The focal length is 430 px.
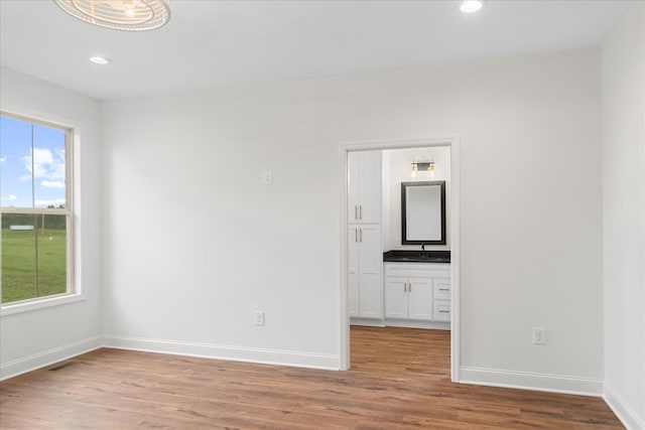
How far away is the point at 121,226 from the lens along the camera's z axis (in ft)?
14.9

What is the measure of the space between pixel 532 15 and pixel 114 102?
13.1 feet

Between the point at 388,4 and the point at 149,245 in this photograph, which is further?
the point at 149,245

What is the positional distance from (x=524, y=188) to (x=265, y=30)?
2.28 m

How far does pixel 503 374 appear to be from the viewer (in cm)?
341

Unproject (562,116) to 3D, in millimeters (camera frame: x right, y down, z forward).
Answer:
(1847, -759, 3311)

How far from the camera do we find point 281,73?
3783mm

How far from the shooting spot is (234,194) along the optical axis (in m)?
4.15

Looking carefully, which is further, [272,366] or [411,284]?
[411,284]

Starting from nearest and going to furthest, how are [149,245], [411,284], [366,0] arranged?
[366,0], [149,245], [411,284]

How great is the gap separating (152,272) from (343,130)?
7.93ft

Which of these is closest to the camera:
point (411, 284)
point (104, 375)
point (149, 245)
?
point (104, 375)

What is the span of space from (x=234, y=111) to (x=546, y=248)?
299cm

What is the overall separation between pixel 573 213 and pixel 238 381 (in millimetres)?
2966

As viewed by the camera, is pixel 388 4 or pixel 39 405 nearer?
pixel 388 4

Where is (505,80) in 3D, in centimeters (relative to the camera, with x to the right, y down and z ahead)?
(146, -108, 344)

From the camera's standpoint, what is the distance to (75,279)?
4.38 metres

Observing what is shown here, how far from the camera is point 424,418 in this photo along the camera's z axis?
2.86 meters

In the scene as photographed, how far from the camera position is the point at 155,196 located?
14.5ft

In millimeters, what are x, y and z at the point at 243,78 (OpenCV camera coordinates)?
(-719, -1245, 3914)

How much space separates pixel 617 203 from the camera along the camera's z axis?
9.57 ft

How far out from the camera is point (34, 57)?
3391mm

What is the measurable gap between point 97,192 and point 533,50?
433 centimetres
